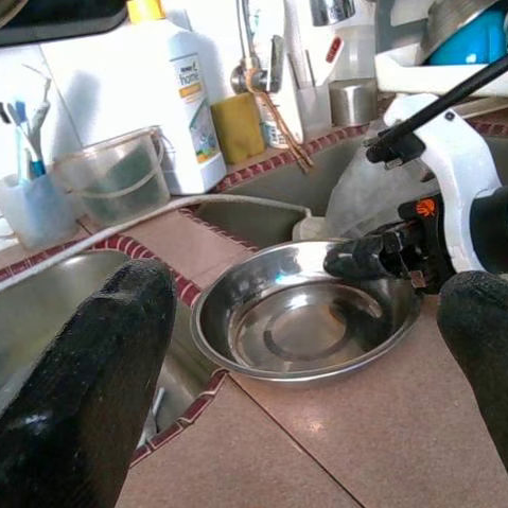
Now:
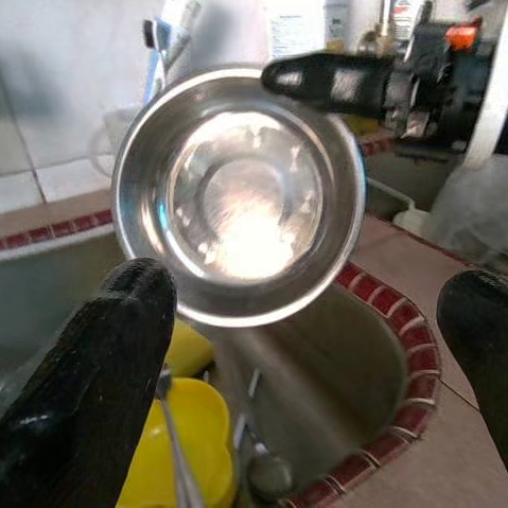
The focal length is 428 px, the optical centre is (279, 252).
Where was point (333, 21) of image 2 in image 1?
[182, 70]
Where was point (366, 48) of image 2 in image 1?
[239, 80]
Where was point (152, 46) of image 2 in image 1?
[9, 121]
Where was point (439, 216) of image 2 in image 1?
[330, 220]
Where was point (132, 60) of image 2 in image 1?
[8, 132]
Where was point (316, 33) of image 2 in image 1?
[168, 83]
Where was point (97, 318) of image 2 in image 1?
on the gripper
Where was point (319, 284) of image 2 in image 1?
hidden
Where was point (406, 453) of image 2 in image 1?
[178, 437]
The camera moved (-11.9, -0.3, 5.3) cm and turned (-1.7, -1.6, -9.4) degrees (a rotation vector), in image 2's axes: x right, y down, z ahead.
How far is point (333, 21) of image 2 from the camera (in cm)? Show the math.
In image 1: (182, 70)
Lens distortion: small
With the camera's turn undone = (182, 70) rotated by (1.7, 1.6, 9.4) degrees = (225, 43)
Parallax in x = 225 - 333 = -108 px
Pixels from centre = 225 - 279 = -54 px
Depth = (focal length · move right - pixels from centre · move ahead) / parallax = (428 · (-11.9) - (-54) · 5.3) / (-108) = (-5093.2 - (-286.2)) / (-108) = -4807 / (-108) = 44.5 cm
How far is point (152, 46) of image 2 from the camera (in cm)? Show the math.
In image 1: (9, 121)
Lens distortion: small
With the camera's turn undone = (9, 121) rotated by (1.7, 1.6, 9.4) degrees = (48, 68)
Parallax in x = 48 - 152 = -104 px
Pixels from centre = 48 - 279 = -231 px
Depth = (focal length · move right - pixels from centre · move ahead) / parallax = (428 · (-11.9) - (-231) · 5.3) / (-104) = (-5093.2 - (-1224.3)) / (-104) = -3868.9 / (-104) = 37.2 cm
